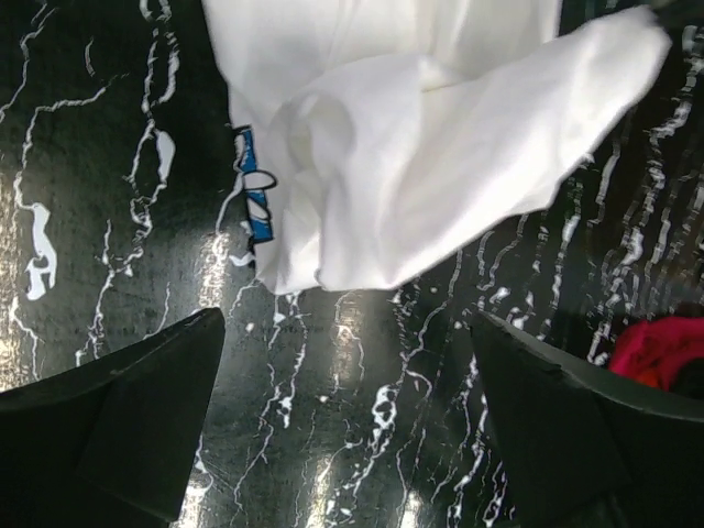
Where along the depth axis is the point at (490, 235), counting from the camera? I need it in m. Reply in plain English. Relative to the camera, the point at (490, 235) sits at a depth of 0.374 m.
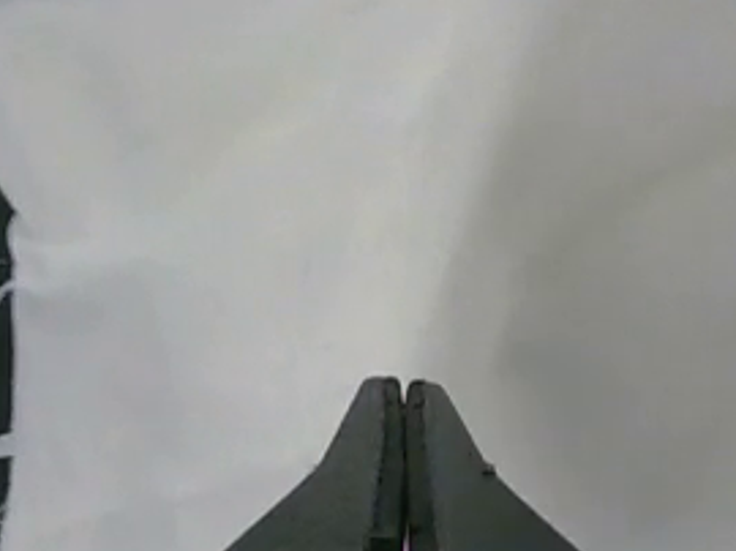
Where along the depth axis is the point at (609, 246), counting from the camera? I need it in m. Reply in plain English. Relative to the camera, the point at (609, 246) sits at a depth of 0.172 m.
